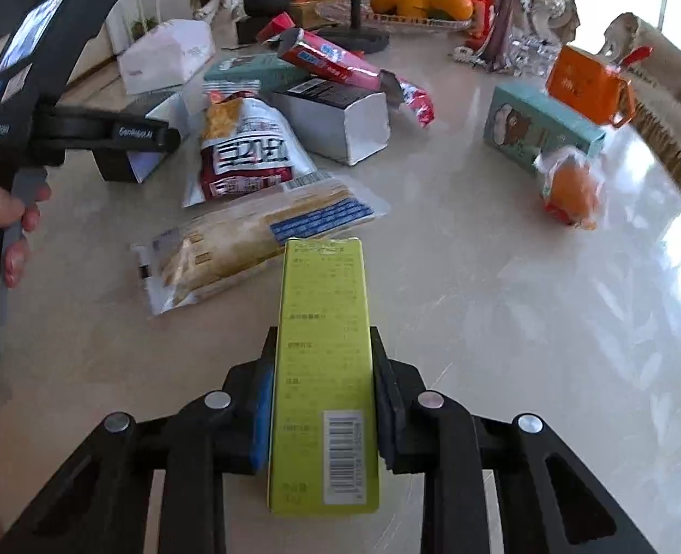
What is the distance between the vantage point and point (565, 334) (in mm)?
134

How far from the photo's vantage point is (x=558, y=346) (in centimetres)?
13.1

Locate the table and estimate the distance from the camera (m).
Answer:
(536,331), 0.136 m

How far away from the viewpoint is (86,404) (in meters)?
0.11

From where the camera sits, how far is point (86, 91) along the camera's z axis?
1856 mm

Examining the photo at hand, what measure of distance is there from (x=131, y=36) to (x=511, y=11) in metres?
3.68

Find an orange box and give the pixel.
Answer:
[591,85]

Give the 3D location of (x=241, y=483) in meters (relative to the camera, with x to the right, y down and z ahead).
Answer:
(-0.034, 0.075, 0.100)

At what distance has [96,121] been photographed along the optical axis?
0.12 m

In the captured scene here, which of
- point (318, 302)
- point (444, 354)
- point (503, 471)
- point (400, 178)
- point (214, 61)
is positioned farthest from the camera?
point (214, 61)

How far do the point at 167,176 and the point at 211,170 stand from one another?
0.212 ft

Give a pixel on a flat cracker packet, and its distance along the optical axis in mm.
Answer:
(253, 243), 141 mm

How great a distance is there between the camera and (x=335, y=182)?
0.17 metres

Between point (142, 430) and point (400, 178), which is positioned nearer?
point (142, 430)

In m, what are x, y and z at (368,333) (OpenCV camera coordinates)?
(0.009, 0.018, 0.105)

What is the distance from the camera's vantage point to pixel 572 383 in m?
0.12

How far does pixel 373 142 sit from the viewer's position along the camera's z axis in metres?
0.21

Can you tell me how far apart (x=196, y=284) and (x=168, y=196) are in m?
0.09

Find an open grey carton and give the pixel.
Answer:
(340,123)

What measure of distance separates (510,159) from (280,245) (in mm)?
191

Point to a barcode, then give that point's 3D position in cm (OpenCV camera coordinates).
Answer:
(343,458), at (0.1, 4.9, 8.1)

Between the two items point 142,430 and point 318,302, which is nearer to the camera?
point 142,430
